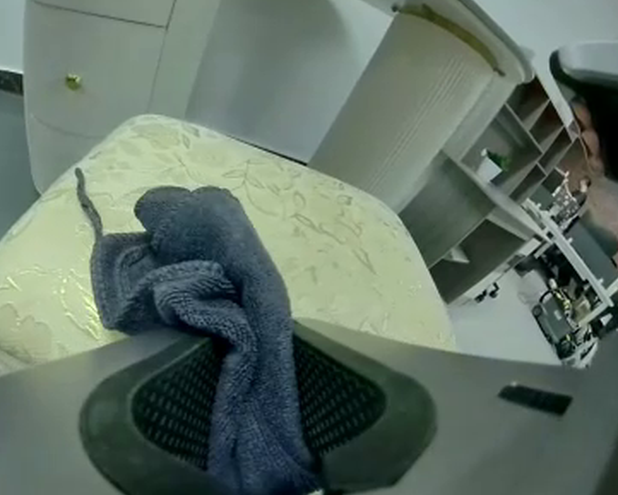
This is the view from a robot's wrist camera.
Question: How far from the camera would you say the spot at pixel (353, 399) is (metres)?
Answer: roughly 0.077 m

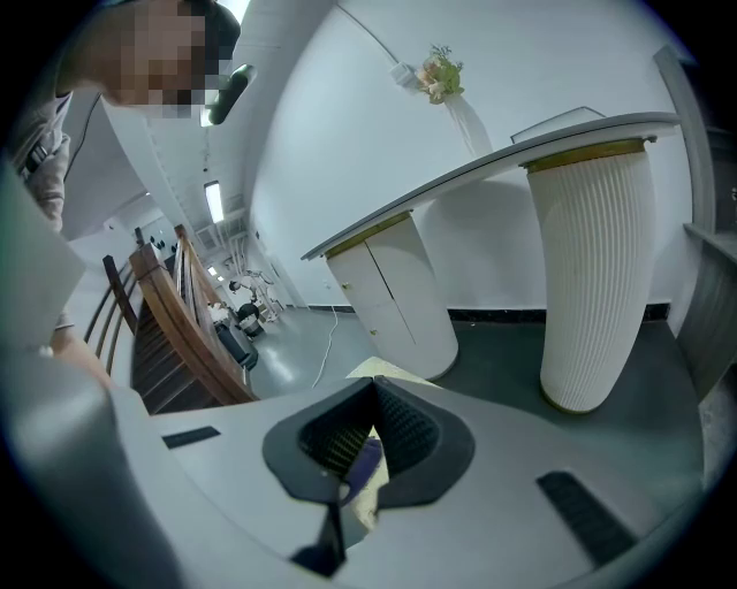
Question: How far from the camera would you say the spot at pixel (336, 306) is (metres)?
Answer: roughly 2.239 m

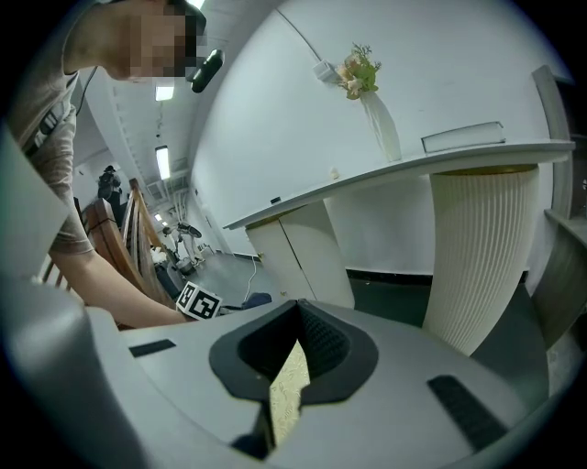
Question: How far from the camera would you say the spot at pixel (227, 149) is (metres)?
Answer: roughly 1.327 m

